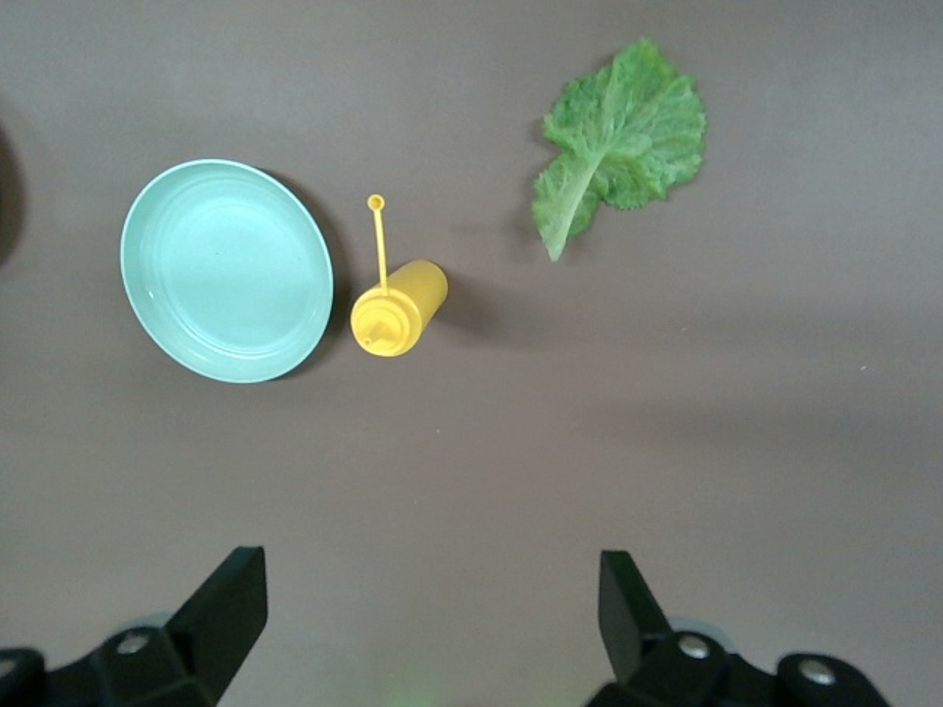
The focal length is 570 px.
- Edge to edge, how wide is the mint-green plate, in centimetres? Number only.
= 19.9
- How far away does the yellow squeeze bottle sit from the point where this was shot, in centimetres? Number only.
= 36.5
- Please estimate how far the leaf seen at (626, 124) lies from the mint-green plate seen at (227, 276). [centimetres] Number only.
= 37.1
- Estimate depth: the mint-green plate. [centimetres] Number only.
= 52.4
